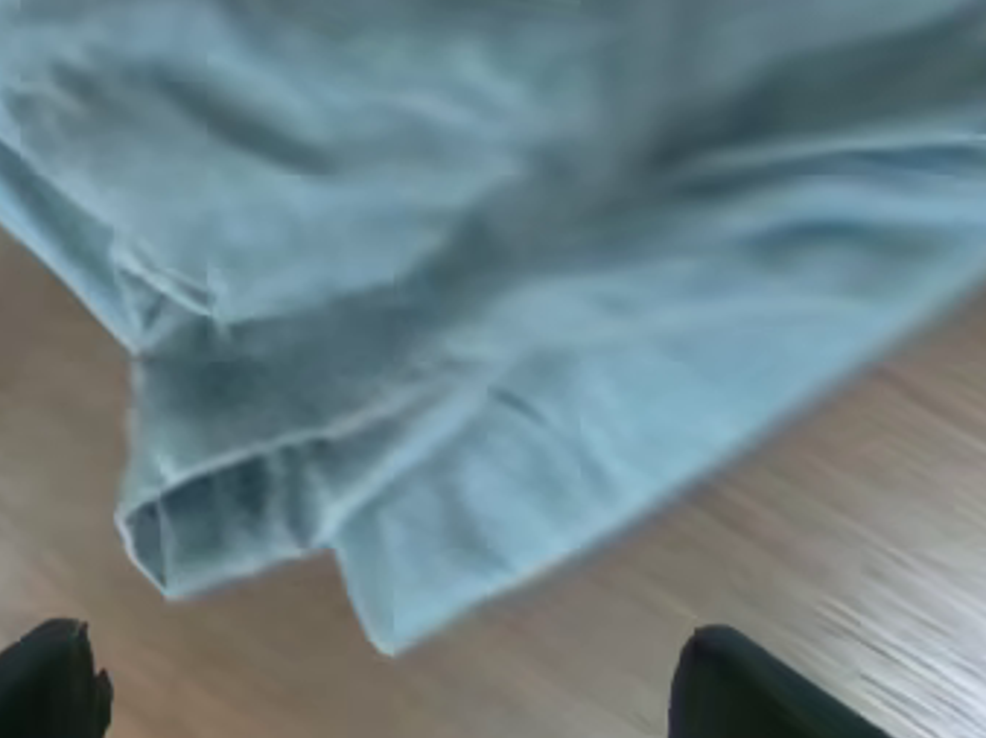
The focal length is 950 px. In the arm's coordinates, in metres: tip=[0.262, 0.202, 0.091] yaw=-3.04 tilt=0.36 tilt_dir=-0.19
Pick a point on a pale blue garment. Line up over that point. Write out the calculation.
Pale blue garment: pixel (506, 118)
Going straight down, the gripper lands at: (544, 382)
Error right in the picture ~ -0.004 m
Error up in the picture ~ 0.048 m
Picture right, in the arm's axes = (cos(yaw), sin(yaw)) = (cos(-3.04), sin(-3.04)) = (-0.995, -0.101)
Picture up, in the arm's axes = (-sin(yaw), cos(yaw)) = (0.101, -0.995)
Move = error right * picture right + error up * picture up = -0.004 * (-0.995, -0.101) + 0.048 * (0.101, -0.995) = (0.009, -0.047) m
Target = tip + move = (0.262, 0.202) + (0.009, -0.047) = (0.271, 0.155) m
Length of the move = sqrt(0.009**2 + (-0.047)**2) = 0.048 m
Lined up to begin with (within 0.02 m)? 0.048 >= 0.02, so no
